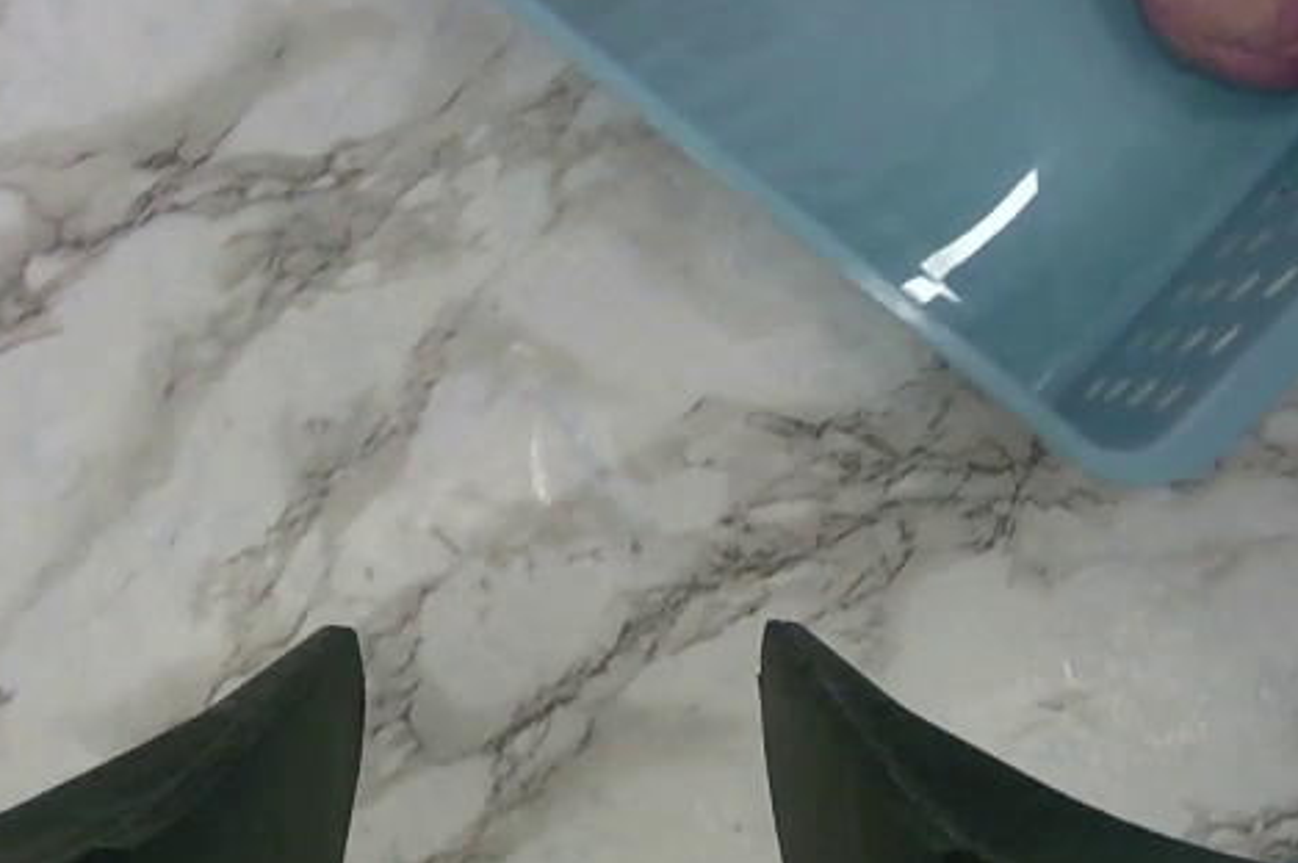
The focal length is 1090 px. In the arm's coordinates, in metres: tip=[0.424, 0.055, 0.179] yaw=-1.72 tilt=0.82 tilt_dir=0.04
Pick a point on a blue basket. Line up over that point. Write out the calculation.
Blue basket: pixel (906, 51)
Going straight down, the gripper lands at: (692, 537)
Offset right in the picture ≈ 0.056 m
Offset up in the picture ≈ 0.129 m
Picture right, in the arm's axes = (cos(yaw), sin(yaw)) = (cos(-1.72), sin(-1.72)) = (-0.149, -0.989)
Picture up, in the arm's axes = (-sin(yaw), cos(yaw)) = (0.989, -0.149)
Move = offset right * picture right + offset up * picture up = 0.056 * (-0.149, -0.989) + 0.129 * (0.989, -0.149) = (0.119, -0.075) m
New position = tip + move = (0.424, 0.055) + (0.119, -0.075) = (0.543, -0.020) m
Distance to move = sqrt(0.119^2 + (-0.075)^2) = 0.141 m
Already lined up (within 0.02 m)? 0.141 >= 0.02, so no
